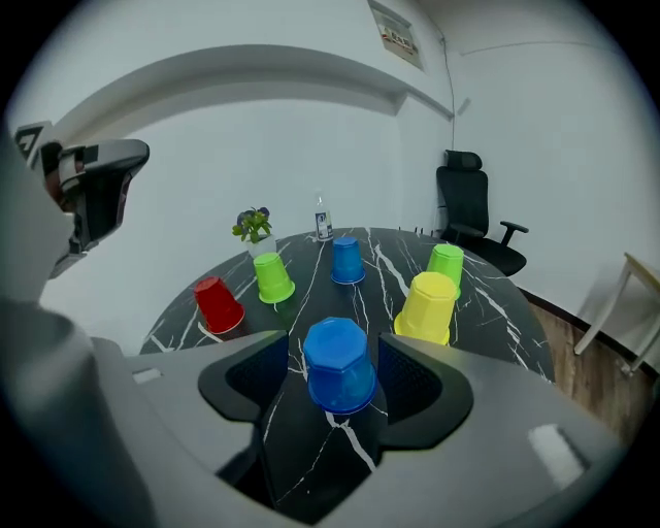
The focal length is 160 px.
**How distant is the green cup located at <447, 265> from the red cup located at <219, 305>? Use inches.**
13.9

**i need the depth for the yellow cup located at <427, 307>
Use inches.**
5.5

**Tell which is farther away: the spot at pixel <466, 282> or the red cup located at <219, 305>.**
spot at pixel <466, 282>

